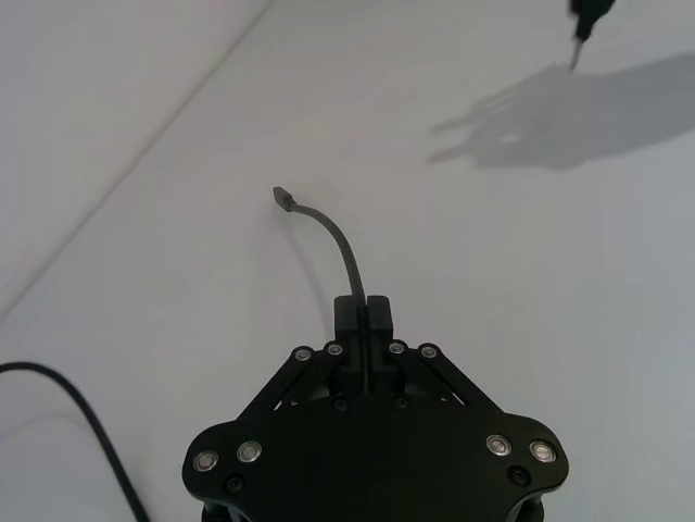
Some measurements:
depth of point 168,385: 0.282 metres
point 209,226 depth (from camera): 0.387 metres
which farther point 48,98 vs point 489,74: Point 48,98
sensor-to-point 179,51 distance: 0.576 metres
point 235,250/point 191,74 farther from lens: Point 191,74
